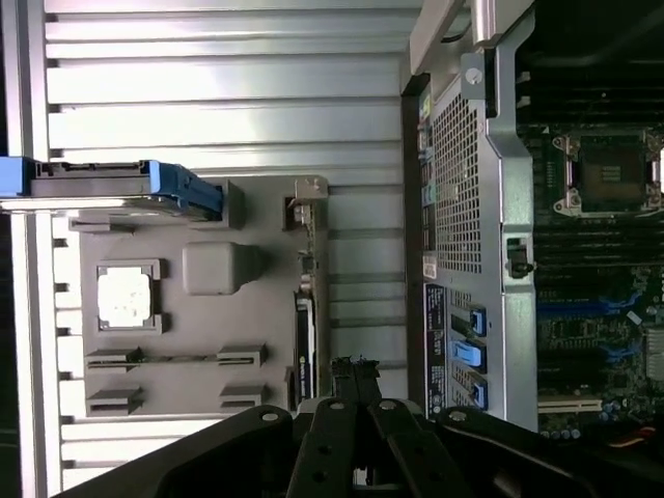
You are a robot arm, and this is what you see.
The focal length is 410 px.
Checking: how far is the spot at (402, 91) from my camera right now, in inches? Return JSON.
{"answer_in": 13.7}

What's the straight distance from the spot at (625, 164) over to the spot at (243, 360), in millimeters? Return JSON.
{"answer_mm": 367}

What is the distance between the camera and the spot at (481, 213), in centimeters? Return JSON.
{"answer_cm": 22.4}

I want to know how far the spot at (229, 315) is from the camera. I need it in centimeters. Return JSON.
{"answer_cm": 36.1}

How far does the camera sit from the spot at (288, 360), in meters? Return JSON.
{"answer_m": 0.363}

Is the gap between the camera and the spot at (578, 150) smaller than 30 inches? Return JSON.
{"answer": true}

